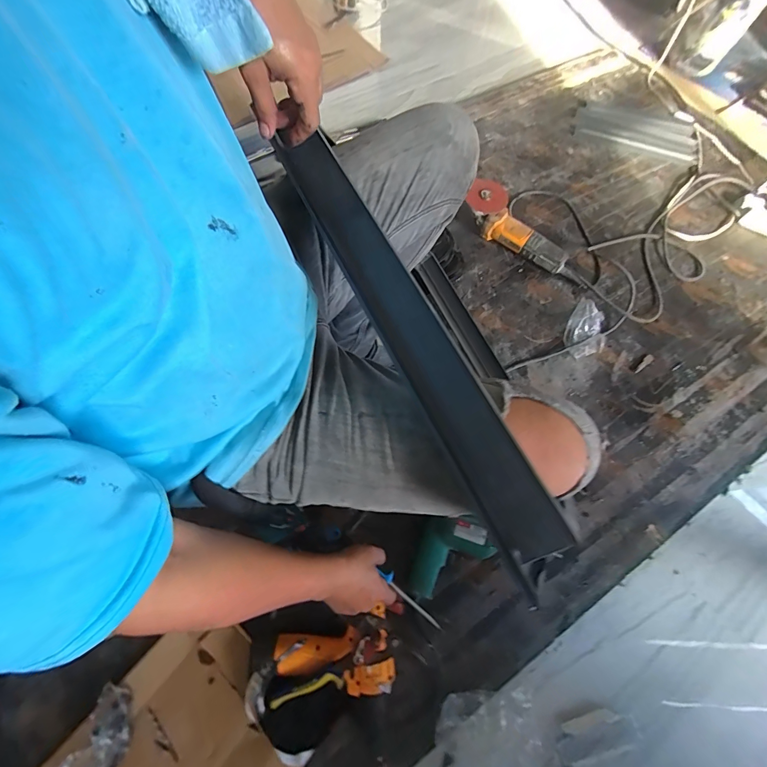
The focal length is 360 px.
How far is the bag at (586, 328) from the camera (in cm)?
82.0
